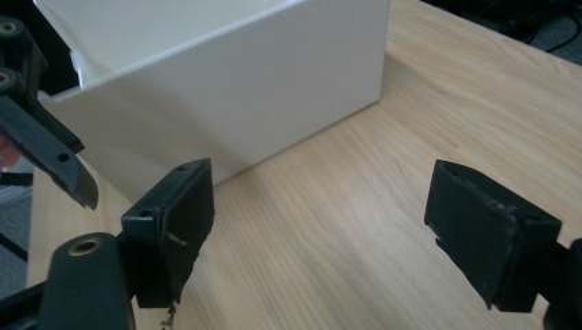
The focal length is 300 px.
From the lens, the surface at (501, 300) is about 7cm away.
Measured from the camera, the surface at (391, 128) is 32cm away.
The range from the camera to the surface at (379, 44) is 29cm.
